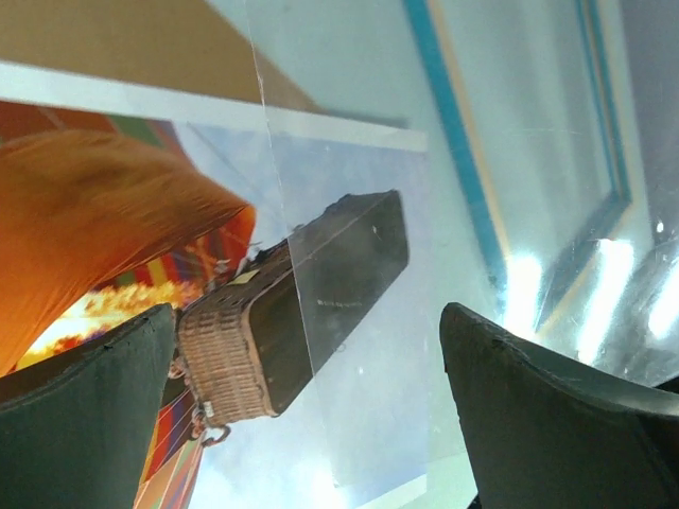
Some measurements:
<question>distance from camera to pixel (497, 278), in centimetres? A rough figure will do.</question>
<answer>46 centimetres from the camera.</answer>
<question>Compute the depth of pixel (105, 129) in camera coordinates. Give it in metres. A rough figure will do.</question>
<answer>It's about 0.22 metres away.</answer>
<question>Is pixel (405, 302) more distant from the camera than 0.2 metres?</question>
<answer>Yep</answer>
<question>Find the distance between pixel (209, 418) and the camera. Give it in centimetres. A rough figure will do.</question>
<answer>I'd estimate 26 centimetres.</answer>
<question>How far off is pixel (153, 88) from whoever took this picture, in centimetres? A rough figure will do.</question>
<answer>About 23 centimetres.</answer>
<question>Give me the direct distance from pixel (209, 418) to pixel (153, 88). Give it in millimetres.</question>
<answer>About 184 millimetres apart.</answer>
